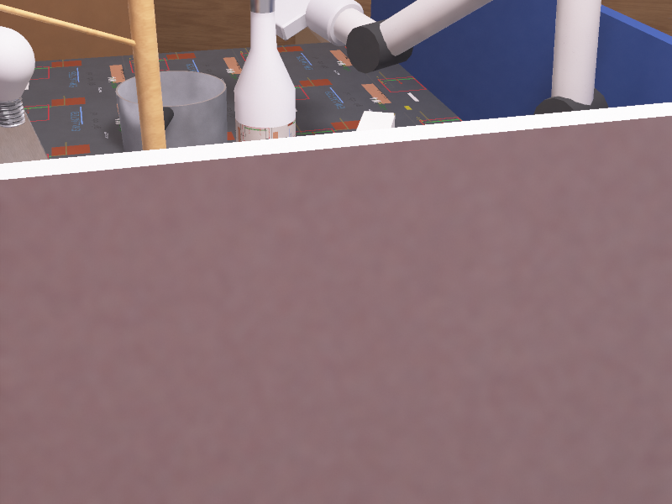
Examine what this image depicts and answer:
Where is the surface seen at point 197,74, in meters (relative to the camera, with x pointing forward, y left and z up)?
(1.426, 0.226, 0.291)

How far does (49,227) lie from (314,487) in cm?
25.5

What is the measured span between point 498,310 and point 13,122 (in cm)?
50.3

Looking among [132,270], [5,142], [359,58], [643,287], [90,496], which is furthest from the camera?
[5,142]

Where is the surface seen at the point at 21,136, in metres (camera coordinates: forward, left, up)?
(1.394, 0.503, 0.185)

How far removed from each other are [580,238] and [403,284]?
116mm

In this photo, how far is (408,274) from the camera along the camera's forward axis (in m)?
0.516

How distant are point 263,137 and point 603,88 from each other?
0.428 m

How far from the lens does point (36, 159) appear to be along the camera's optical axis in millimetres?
1316

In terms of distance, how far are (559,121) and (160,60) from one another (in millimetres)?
1414

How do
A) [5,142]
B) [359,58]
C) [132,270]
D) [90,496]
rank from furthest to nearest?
1. [5,142]
2. [359,58]
3. [90,496]
4. [132,270]

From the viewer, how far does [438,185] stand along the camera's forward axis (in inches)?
19.37

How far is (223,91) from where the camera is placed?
1345 millimetres

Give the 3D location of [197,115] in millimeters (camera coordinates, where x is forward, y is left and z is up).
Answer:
(1309, 208, 205)

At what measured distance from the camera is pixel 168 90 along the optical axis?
1442 mm

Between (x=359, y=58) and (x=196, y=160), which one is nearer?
(x=196, y=160)

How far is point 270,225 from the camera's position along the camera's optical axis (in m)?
0.475

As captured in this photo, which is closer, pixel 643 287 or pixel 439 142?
pixel 439 142

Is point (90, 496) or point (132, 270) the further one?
point (90, 496)

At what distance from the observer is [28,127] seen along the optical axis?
1.429 metres

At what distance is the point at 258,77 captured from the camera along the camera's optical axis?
1048 mm

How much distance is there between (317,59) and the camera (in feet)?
5.959

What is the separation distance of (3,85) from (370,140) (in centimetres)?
44.6
